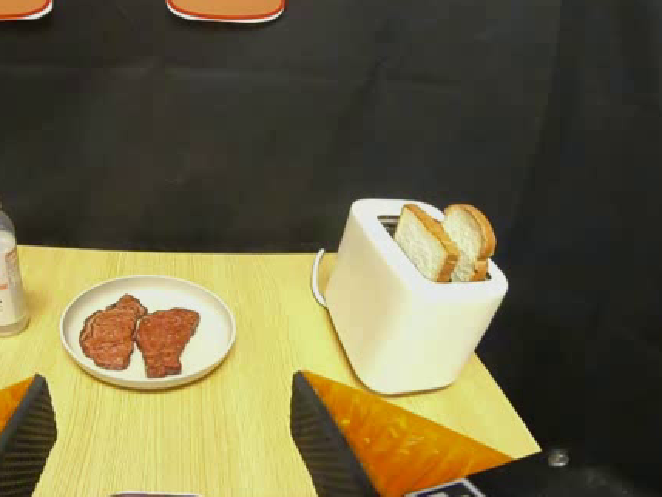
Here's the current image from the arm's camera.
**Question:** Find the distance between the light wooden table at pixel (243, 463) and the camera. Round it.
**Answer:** About 40cm.

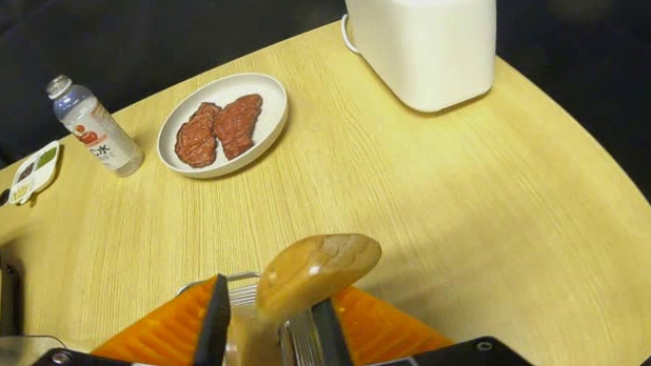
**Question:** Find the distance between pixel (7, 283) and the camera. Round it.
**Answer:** About 30cm.

